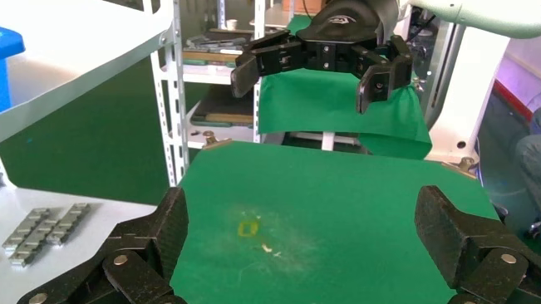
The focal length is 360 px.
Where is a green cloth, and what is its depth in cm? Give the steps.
Position in the image: (307, 102)
Opposite edges: (261, 94), (427, 127)
Span in the image = sqrt((427 - 261)^2 + (127 - 94)^2) = 169 px
Physical span ≈ 75.6 cm
Depth = focal length * physical span / span in the image = 360 * 75.6 / 169 = 161.0 cm
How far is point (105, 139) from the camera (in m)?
2.79
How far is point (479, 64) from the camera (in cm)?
240.5
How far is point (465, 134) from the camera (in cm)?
251.7
